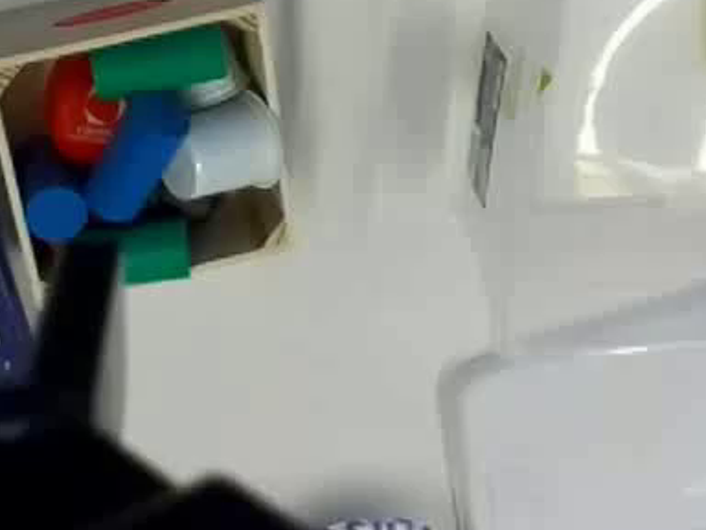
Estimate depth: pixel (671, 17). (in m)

Maybe 0.736 metres.

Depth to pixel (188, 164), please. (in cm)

It's roughly 64.0 centimetres from the lens.

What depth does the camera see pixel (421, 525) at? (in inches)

It's roughly 34.3 inches from the lens.

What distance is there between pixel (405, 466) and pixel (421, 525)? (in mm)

I'd say 46 millimetres.

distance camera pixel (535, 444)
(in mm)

Around 866 millimetres.

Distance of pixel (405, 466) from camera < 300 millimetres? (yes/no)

no

